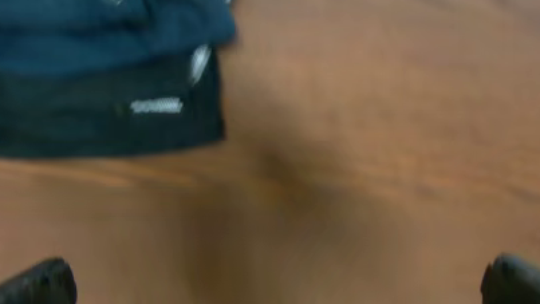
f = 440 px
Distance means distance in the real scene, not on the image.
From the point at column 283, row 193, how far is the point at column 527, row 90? 0.264 m.
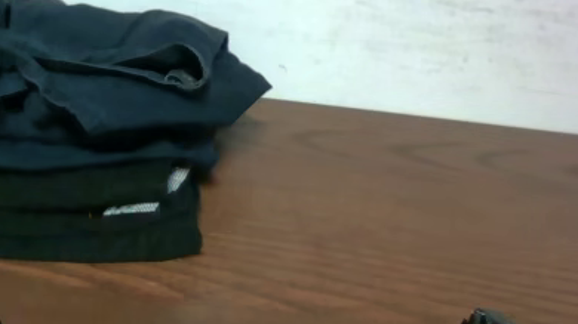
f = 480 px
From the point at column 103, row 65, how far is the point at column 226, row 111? 0.108 m.
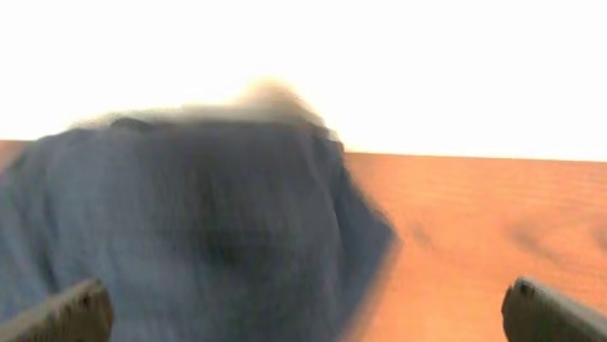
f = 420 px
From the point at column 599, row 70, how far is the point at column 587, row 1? 0.088 m.
